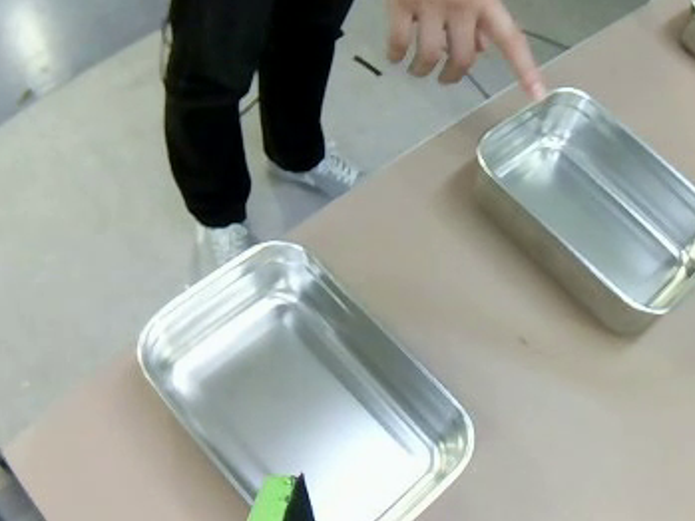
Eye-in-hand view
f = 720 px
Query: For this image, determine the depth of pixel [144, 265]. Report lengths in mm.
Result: 1525 millimeters
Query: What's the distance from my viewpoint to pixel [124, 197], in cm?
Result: 160.1 centimeters
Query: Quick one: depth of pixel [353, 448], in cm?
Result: 44.5 centimeters
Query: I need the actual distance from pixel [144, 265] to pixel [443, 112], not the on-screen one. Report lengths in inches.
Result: 32.1 inches
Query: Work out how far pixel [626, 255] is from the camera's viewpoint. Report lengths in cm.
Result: 53.7 centimeters
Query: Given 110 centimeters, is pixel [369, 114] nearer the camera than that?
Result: no
